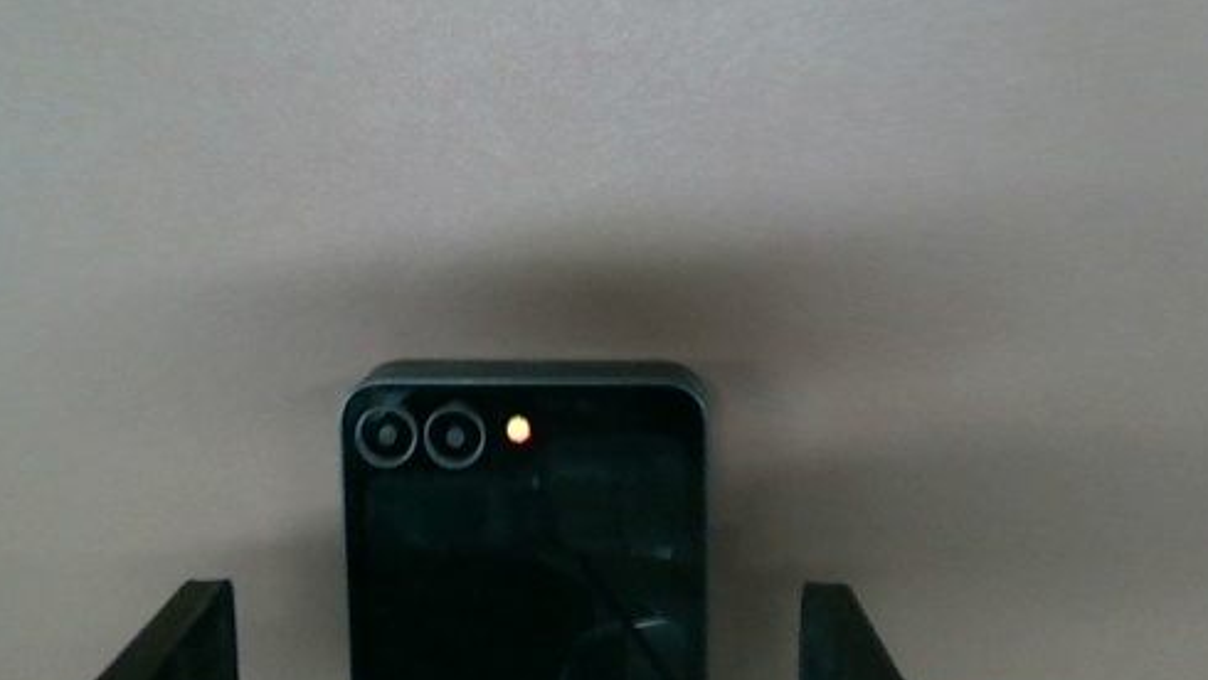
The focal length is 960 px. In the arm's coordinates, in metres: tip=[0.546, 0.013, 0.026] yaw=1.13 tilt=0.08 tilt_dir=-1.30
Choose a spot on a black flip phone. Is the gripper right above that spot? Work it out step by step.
Black flip phone: pixel (526, 592)
Going straight down, the gripper lands at: (525, 582)
Gap right in the image ≈ 0.001 m
Gap up in the image ≈ -0.002 m
Image right, in the arm's axes = (cos(yaw), sin(yaw)) = (cos(1.13), sin(1.13)) = (0.427, 0.904)
Image up, in the arm's axes = (-sin(yaw), cos(yaw)) = (-0.904, 0.427)
Move = gap right × image right + gap up × image up = 0.001 × (0.427, 0.904) + (-0.002) × (-0.904, 0.427) = (0.002, 0.000) m
Goal = tip + move = (0.546, 0.013) + (0.002, 0.000) = (0.548, 0.013) m
Distance to move = √(0.002² + 0.000²) = 0.002 m
Lined up (within 0.02 m)? 0.002 < 0.02, so yes
